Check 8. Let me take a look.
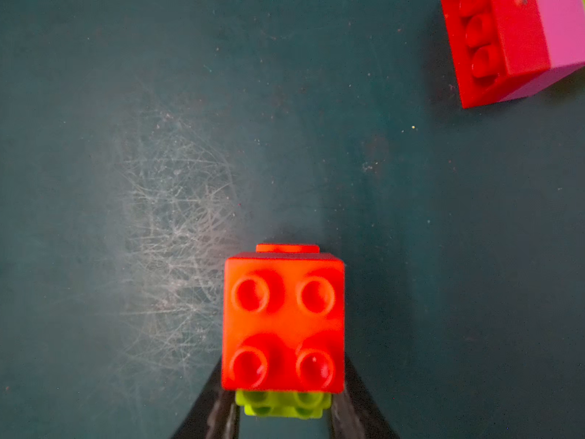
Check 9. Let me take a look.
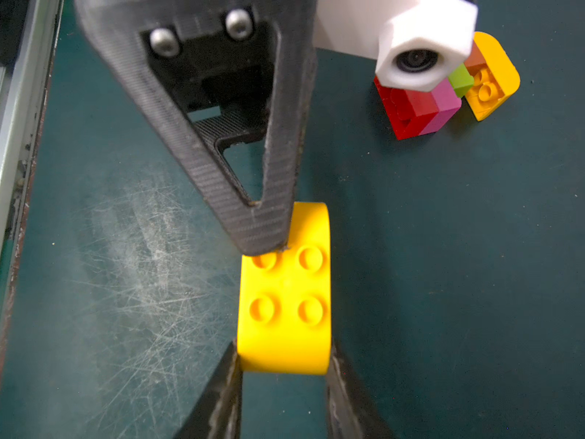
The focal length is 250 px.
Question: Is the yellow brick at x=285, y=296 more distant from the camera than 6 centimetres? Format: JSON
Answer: {"answer": true}

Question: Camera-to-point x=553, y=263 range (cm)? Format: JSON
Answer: {"answer_cm": 21.2}

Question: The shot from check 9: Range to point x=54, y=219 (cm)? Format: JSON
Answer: {"answer_cm": 18.5}

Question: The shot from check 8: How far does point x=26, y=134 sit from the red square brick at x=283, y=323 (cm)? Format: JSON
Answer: {"answer_cm": 19.6}

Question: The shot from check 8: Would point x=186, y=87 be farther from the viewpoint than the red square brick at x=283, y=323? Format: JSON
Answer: {"answer": true}

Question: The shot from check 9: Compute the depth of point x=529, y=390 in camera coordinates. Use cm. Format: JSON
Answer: {"answer_cm": 18.5}

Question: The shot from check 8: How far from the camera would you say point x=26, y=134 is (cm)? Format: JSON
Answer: {"answer_cm": 14.2}

